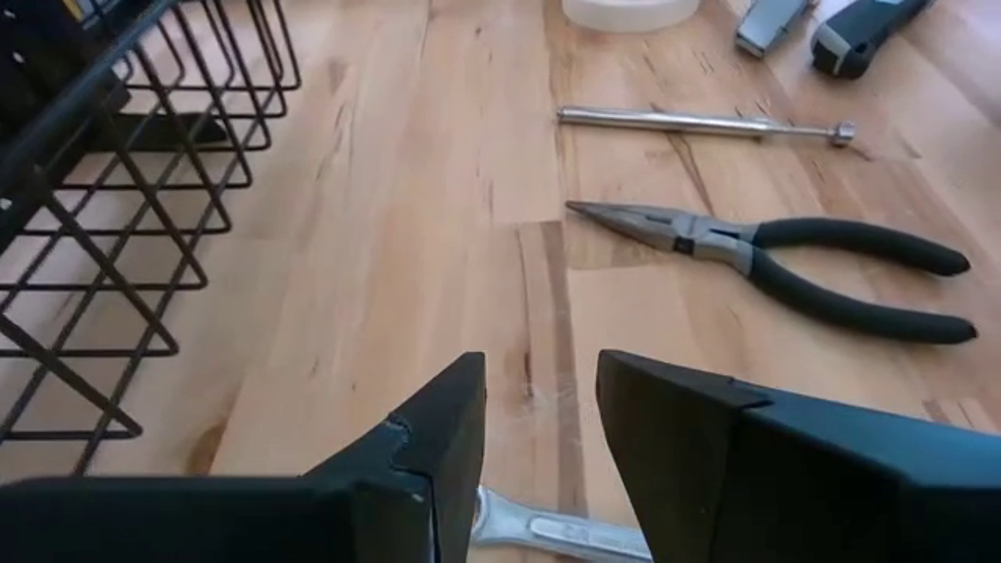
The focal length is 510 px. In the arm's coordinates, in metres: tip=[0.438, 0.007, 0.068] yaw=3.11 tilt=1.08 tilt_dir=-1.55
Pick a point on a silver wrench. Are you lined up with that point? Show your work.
Silver wrench: at (556, 529)
Where the gripper would land if lowered vertically: (559, 486)
Error right in the picture ≈ -0.002 m
Error up in the picture ≈ -0.013 m
Picture right, in the arm's axes = (cos(yaw), sin(yaw)) = (cos(3.11), sin(3.11)) = (-1.000, 0.032)
Picture up, in the arm's axes = (-sin(yaw), cos(yaw)) = (-0.032, -1.000)
Move = error right × picture right + error up × picture up = -0.002 × (-1.000, 0.032) + (-0.013) × (-0.032, -1.000) = (0.002, 0.013) m
Goal = tip + move = (0.438, 0.007) + (0.002, 0.013) = (0.440, 0.020) m
Distance to move = √(0.002² + 0.013²) = 0.013 m
Lined up (within 0.02 m)? 0.013 < 0.02, so yes
